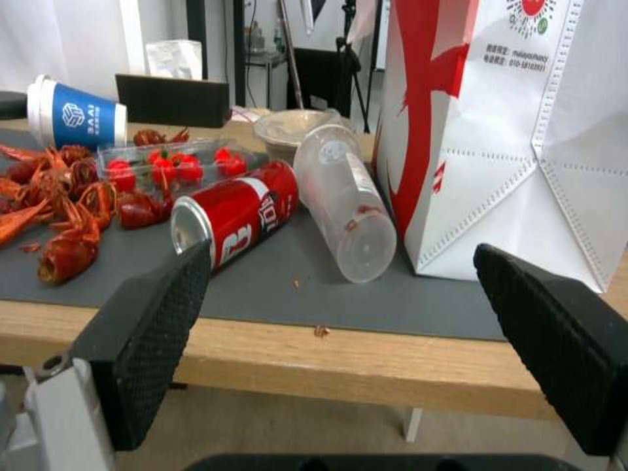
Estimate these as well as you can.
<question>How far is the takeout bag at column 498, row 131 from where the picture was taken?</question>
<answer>26.9 cm</answer>
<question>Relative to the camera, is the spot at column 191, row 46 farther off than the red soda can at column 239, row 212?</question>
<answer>Yes</answer>
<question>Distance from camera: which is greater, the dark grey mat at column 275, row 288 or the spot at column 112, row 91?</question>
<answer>The spot at column 112, row 91</answer>
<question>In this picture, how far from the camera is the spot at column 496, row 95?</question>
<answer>25.9 cm</answer>
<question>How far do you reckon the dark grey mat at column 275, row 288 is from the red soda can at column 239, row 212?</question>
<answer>6.4 cm</answer>
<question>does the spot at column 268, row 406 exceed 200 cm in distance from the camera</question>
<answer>No</answer>
